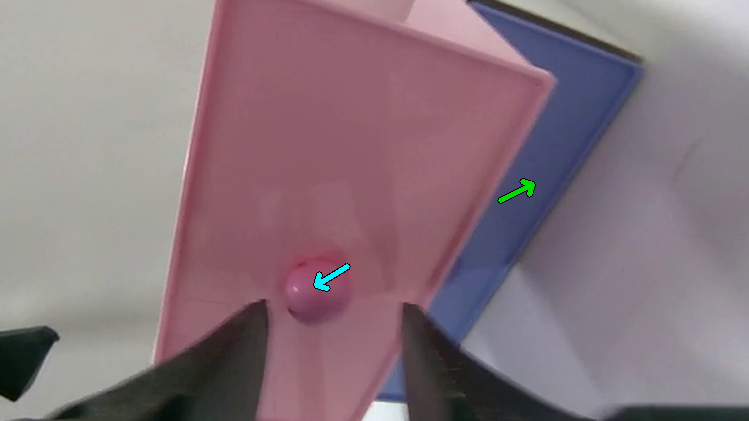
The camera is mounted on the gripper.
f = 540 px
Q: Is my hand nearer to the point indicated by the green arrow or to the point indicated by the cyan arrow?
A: The point indicated by the cyan arrow.
